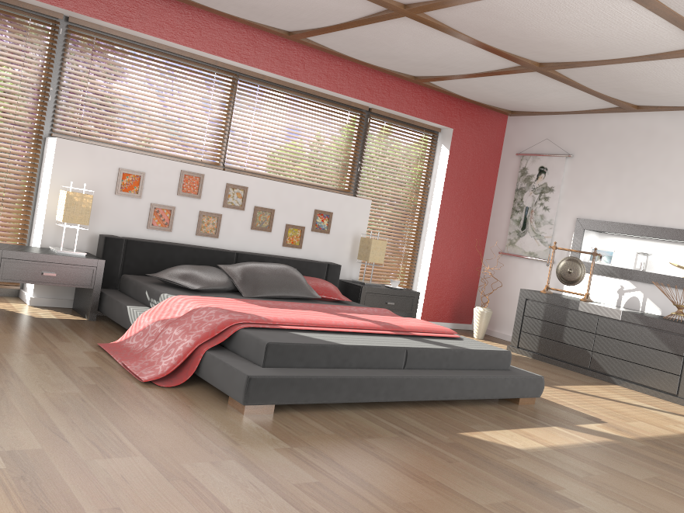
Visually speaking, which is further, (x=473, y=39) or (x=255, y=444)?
(x=473, y=39)

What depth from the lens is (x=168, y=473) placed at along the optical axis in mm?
2335

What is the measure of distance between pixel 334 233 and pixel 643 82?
2.81 meters

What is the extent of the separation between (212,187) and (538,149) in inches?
143

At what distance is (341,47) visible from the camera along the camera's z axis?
18.5ft

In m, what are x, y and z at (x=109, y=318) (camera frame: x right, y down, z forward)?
(-1.65, 0.44, 4.84)

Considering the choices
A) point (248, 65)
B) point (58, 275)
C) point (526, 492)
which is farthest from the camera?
point (248, 65)

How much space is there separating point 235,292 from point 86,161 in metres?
1.43

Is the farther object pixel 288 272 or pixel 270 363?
pixel 288 272

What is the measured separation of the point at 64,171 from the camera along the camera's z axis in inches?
190

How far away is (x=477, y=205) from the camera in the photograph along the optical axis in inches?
298

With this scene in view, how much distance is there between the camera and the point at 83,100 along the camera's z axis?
5.17m

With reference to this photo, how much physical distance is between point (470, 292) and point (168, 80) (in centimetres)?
400

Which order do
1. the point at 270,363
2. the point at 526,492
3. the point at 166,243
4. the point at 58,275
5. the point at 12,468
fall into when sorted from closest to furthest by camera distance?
the point at 12,468, the point at 526,492, the point at 270,363, the point at 58,275, the point at 166,243

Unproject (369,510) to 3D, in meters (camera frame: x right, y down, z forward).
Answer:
(0.09, 0.85, 2.33)

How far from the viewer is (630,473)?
328cm

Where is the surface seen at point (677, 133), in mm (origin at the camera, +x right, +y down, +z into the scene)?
(2960, -1090, 6127)

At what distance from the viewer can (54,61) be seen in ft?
16.3

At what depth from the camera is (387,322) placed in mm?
4392

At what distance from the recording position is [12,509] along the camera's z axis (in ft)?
6.24

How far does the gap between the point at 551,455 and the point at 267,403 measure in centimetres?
139

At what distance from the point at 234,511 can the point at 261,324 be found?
1.60 meters

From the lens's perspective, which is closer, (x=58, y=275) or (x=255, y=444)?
(x=255, y=444)
